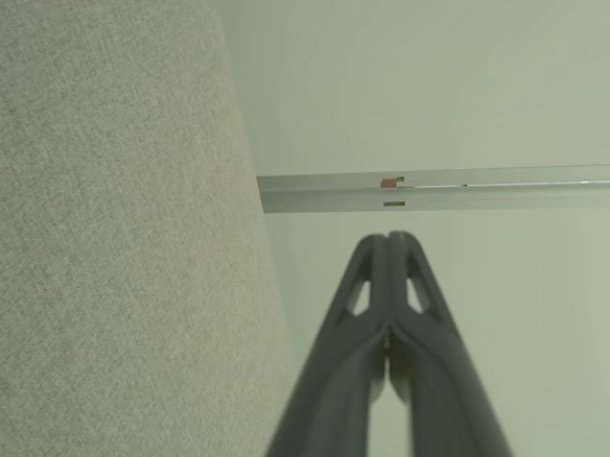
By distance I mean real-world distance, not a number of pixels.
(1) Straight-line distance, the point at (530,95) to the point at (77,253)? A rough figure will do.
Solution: Roughly 641mm in a straight line.
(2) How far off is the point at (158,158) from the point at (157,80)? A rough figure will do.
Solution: Just about 45mm.
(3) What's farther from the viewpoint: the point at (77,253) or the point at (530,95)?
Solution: The point at (530,95) sits farther back.
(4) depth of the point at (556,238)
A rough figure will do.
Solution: Somewhere near 811mm.
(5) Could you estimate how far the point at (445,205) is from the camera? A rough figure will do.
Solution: Depth: 811mm.
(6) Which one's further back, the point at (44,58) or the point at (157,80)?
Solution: The point at (157,80), I'd say.
